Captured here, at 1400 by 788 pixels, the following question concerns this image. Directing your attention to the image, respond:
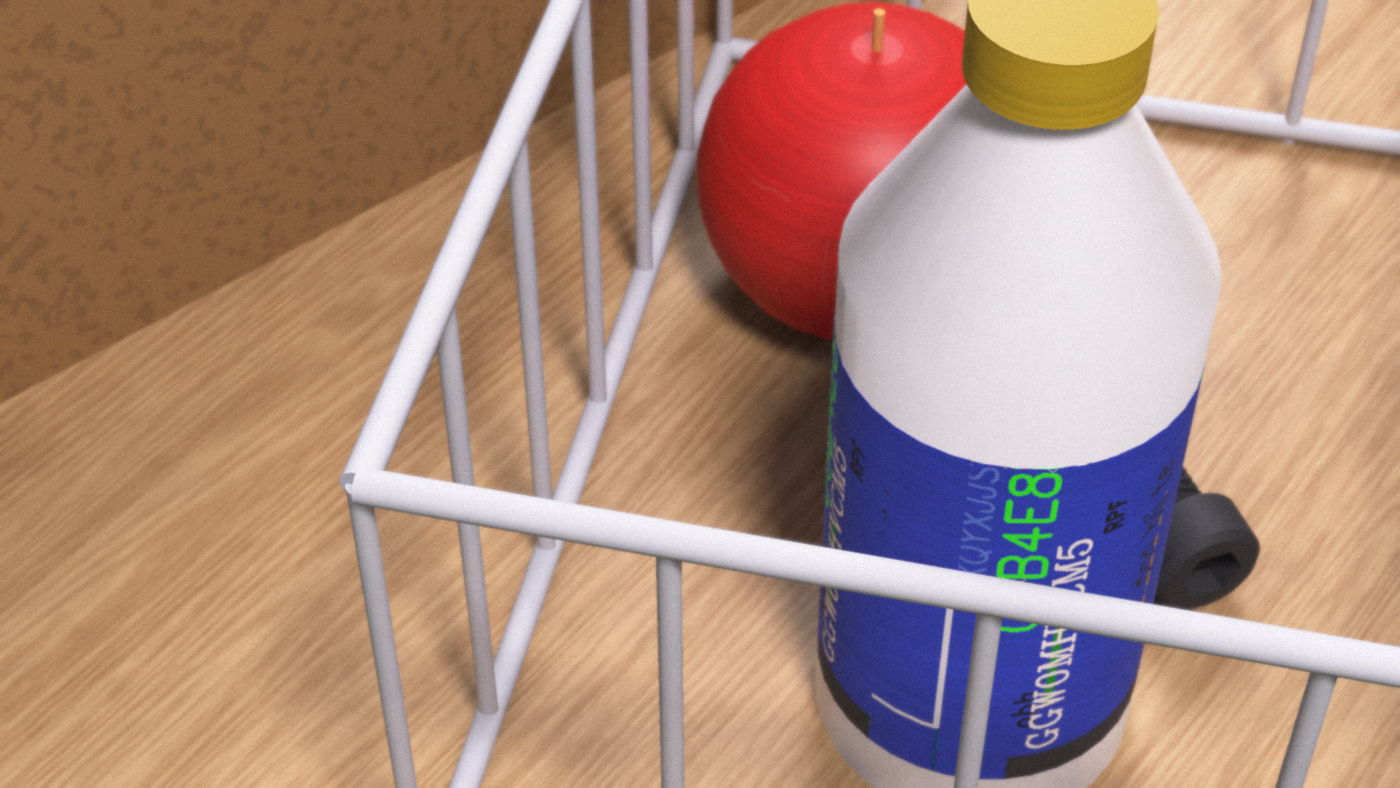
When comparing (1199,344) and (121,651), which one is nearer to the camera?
(1199,344)

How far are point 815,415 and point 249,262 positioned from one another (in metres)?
0.147

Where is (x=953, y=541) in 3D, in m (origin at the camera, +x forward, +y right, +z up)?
(0.429, 0.045, -0.026)

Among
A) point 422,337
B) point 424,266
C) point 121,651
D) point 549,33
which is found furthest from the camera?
point 424,266

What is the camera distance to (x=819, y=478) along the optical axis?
0.554 meters

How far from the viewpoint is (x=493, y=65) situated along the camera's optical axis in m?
0.616

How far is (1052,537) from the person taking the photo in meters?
0.425

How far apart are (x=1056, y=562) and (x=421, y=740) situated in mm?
148

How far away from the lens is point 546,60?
1.482 feet

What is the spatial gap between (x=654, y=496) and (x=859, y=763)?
8.7cm

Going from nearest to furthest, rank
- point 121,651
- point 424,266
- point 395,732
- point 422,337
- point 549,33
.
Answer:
1. point 422,337
2. point 395,732
3. point 549,33
4. point 121,651
5. point 424,266

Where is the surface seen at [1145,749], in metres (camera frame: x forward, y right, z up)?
(0.502, 0.093, -0.074)

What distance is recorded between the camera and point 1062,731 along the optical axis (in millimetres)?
472

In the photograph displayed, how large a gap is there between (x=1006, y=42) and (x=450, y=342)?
0.366 ft

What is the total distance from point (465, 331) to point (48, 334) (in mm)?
98

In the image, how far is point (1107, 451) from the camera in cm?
41.2

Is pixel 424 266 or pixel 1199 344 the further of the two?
pixel 424 266

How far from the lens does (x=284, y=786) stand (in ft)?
1.628

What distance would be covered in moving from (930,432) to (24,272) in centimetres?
24.1

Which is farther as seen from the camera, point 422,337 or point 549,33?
point 549,33

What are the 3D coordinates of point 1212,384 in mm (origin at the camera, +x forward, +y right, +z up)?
(574, 122, 2)

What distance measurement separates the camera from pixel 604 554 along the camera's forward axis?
53.8 cm

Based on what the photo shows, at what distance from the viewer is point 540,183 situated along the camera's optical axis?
24.54 inches
